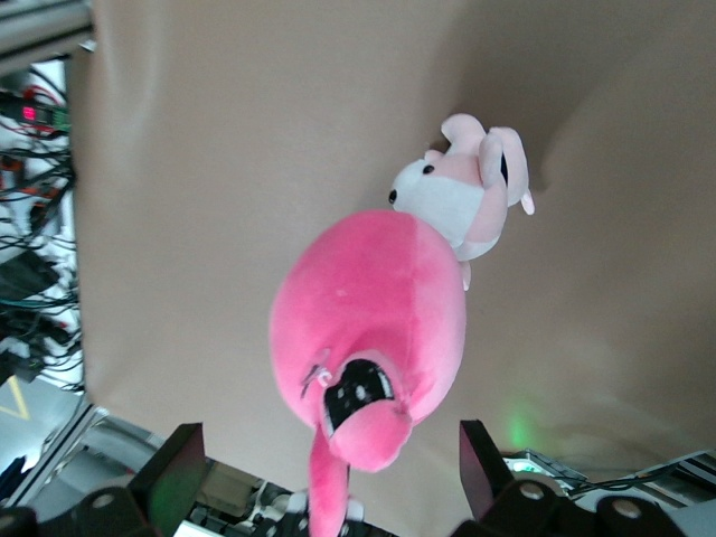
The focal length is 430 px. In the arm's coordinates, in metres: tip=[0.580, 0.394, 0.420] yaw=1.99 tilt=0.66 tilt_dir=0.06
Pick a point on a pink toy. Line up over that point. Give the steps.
Pink toy: pixel (369, 310)
Going straight down, the gripper lands at: (446, 75)
Error right in the picture ≈ -0.011 m
Error up in the picture ≈ -0.055 m
Picture right, in the arm's axes = (cos(yaw), sin(yaw)) = (cos(1.99), sin(1.99)) = (-0.407, 0.913)
Picture up, in the arm's axes = (-sin(yaw), cos(yaw)) = (-0.913, -0.407)
Move = error right * picture right + error up * picture up = -0.011 * (-0.407, 0.913) + (-0.055) * (-0.913, -0.407) = (0.055, 0.012) m
New position = tip + move = (0.580, 0.394) + (0.055, 0.012) = (0.635, 0.406) m
Length of the move = sqrt(0.055^2 + 0.012^2) = 0.056 m
Lined up already (within 0.02 m)? 0.056 >= 0.02, so no
